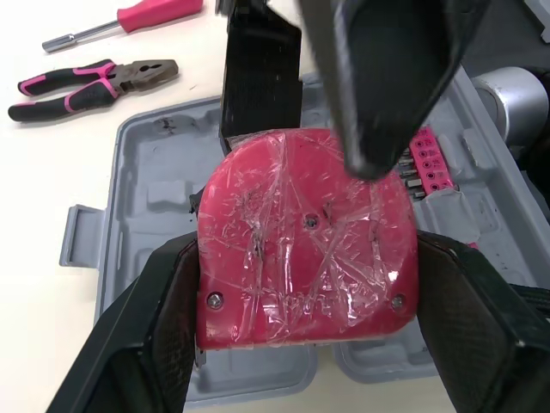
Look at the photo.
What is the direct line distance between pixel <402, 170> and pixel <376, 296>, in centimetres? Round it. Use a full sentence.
As the crow flies, pixel <402, 170> to pixel <376, 296> is 14 centimeters.
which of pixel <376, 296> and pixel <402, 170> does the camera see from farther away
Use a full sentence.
Out of pixel <376, 296> and pixel <402, 170>, the one further from the camera is pixel <402, 170>.
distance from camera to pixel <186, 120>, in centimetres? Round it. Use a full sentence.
The estimated depth of pixel <186, 120> from the camera is 25 centimeters.
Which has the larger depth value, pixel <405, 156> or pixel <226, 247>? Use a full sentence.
From the camera's viewpoint, the farther of pixel <405, 156> and pixel <226, 247> is pixel <405, 156>.
